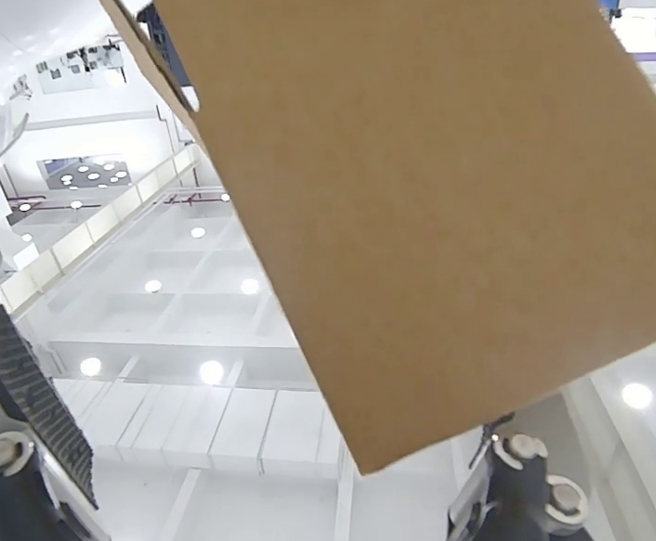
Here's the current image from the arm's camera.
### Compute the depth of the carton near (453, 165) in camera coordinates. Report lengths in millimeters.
88

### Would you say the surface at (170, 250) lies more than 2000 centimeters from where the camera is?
nope

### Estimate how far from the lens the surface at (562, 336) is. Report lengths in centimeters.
7.6

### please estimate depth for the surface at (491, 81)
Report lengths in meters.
0.086

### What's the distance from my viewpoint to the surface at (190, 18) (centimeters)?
9.1

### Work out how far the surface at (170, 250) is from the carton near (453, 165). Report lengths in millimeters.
8075

